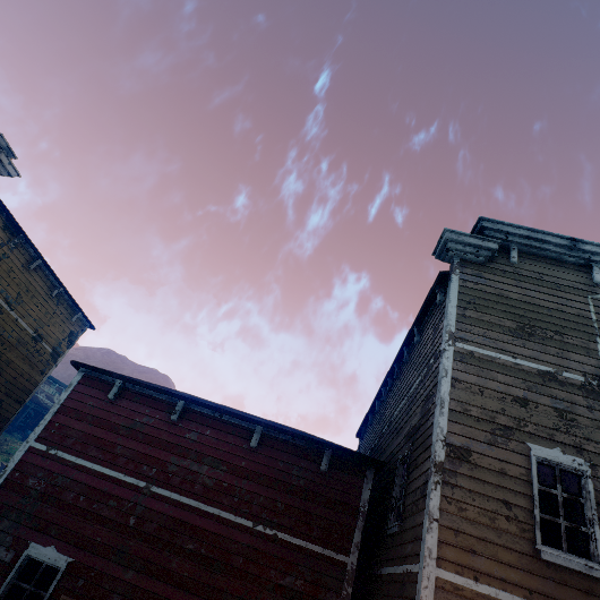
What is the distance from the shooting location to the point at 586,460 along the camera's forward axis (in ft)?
19.3

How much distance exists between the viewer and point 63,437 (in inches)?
338

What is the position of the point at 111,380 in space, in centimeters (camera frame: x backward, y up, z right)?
(-952, -219, -499)

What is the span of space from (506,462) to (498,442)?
336mm

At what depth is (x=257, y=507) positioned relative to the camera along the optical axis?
25.5 feet

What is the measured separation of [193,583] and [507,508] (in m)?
6.07

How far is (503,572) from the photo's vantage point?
4.85m

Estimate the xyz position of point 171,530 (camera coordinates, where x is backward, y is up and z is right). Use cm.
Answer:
(-745, -495, -274)

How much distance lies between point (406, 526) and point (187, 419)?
561 centimetres

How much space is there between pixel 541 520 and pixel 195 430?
287 inches

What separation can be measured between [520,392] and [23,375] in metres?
17.5

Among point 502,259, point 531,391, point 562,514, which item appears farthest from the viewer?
point 502,259

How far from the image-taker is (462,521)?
17.2 feet

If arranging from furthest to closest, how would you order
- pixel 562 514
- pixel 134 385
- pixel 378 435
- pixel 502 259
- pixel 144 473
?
pixel 378 435 → pixel 134 385 → pixel 502 259 → pixel 144 473 → pixel 562 514

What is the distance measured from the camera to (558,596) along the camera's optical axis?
185 inches

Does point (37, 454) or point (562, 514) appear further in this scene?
point (37, 454)

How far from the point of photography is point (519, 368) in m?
6.96

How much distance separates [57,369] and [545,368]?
91881 millimetres

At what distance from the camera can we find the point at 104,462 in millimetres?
8260

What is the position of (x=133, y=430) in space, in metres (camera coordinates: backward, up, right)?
(-8.75, -3.25, -4.10)

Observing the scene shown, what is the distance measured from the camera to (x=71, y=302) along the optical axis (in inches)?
644

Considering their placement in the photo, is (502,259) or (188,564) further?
(502,259)

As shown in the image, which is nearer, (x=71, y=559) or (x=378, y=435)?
(x=71, y=559)
